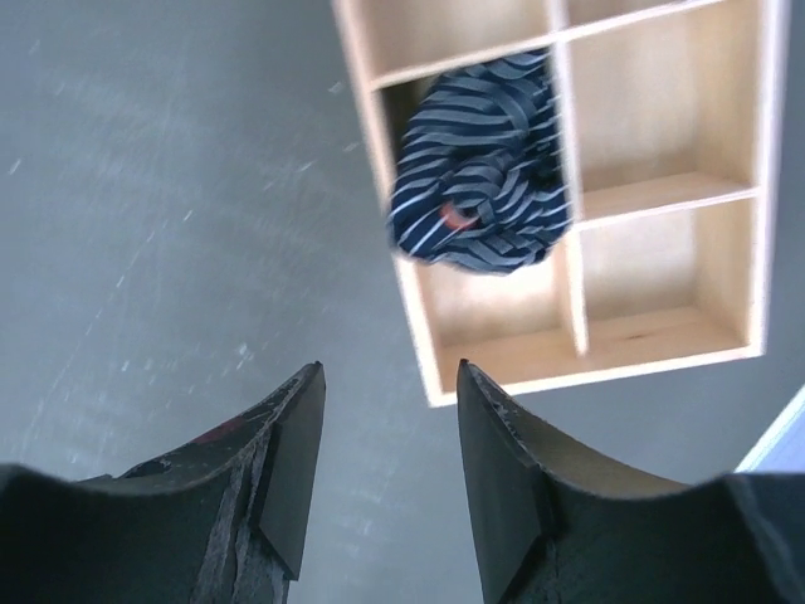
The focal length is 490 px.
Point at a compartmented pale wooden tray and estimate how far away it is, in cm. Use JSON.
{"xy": [655, 283], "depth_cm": 27.0}
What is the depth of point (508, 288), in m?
0.28
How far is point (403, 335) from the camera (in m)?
0.29
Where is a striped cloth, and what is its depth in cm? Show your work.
Pixel: (479, 204)
Opposite edges: (460, 70), (486, 272)
Apparent size = √((486 - 460)² + (272 - 70)²) = 204 px
Physical size ≈ 8.3 cm
Distance from the camera = focal length × physical size / apparent size = 490 × 8.3 / 204 = 19.9 cm
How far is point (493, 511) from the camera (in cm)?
9.4
